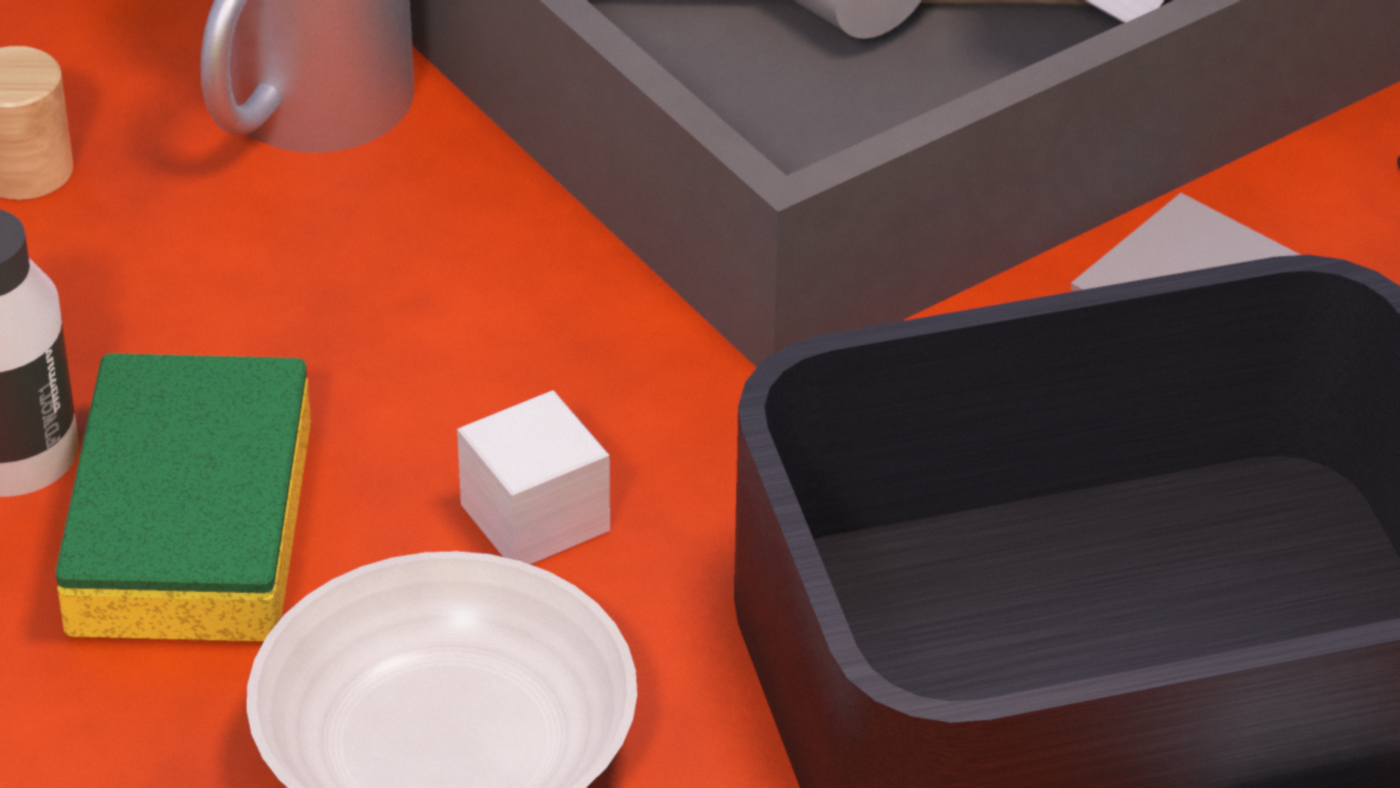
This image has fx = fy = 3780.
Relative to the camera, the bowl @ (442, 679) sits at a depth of 1163 mm.
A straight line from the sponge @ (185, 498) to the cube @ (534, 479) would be 110 mm long.
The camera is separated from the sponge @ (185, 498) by 1186 mm.
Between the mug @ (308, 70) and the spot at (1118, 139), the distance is 285 mm.
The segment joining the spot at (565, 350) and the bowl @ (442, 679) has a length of 160 mm.
